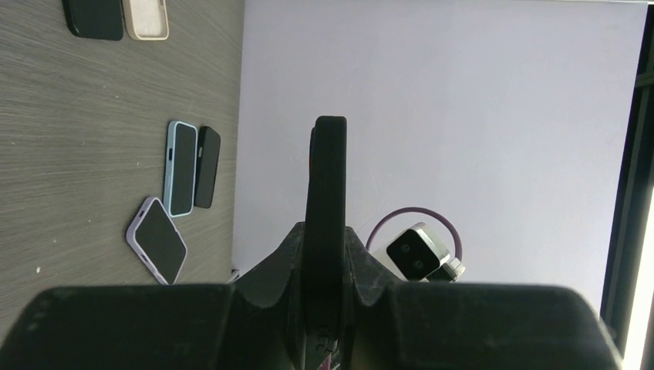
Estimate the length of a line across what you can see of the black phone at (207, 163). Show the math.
Actual size ~ 15.3 cm
Opposite edges: (205, 207), (210, 127)
Size in the image = sqrt((210 - 205)**2 + (207 - 127)**2) = 80 px
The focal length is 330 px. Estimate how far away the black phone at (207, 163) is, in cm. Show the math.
Depth = focal length * actual size / size in the image = 330 * 15.3 / 80 = 63.1 cm
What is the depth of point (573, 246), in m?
0.810
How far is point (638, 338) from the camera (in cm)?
196.0
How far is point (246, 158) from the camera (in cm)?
84.3
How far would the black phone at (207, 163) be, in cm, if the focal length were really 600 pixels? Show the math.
Depth = focal length * actual size / size in the image = 600 * 15.3 / 80 = 114.8 cm
